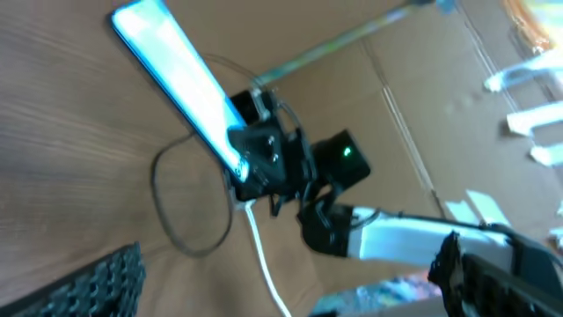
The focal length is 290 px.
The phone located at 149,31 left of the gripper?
Yes

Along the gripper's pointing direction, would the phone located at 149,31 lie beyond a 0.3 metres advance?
No

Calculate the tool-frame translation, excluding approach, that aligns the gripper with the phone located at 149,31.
Left by 0.091 metres, up by 0.065 metres

